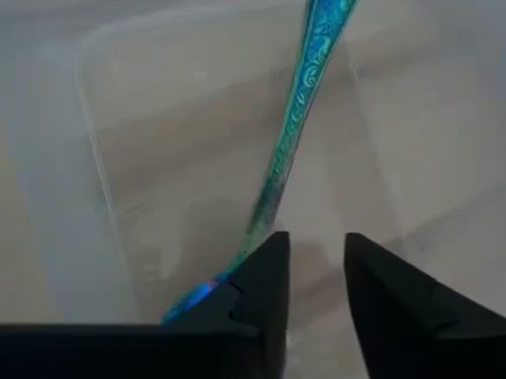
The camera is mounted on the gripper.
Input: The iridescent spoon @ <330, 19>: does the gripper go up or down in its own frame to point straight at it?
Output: Up
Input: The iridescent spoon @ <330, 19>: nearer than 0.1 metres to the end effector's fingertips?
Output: Yep
